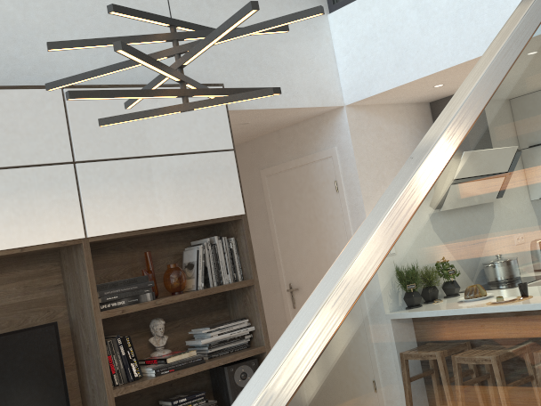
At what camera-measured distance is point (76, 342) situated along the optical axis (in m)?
4.26

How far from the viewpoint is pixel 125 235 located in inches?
166

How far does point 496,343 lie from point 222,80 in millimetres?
4554

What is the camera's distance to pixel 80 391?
4277 millimetres

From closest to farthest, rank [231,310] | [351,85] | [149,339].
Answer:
[149,339] < [231,310] < [351,85]

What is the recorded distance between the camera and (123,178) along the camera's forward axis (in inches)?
167

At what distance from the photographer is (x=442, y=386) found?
679 mm

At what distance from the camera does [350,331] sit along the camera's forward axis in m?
0.63

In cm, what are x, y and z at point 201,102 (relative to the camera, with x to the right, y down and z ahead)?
(-23, -34, 271)

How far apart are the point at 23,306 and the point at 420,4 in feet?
10.0

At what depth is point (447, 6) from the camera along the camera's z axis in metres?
4.96

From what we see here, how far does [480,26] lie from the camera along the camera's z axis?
4768 millimetres

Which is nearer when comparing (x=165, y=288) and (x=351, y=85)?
(x=165, y=288)

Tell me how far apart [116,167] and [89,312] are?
75 cm

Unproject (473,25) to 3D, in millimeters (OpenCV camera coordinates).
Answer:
(1268, -1108, 4812)

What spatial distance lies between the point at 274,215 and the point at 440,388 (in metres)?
5.92

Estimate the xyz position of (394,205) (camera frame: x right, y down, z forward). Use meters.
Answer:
(0.11, 0.00, 0.67)

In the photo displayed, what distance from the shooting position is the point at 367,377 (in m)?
0.63

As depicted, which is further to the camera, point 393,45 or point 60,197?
point 393,45

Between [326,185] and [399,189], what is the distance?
5.38 metres

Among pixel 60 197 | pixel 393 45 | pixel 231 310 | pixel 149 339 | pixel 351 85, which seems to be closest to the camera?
pixel 60 197

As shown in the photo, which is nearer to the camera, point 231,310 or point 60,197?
point 60,197

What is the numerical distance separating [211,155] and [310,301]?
4012mm
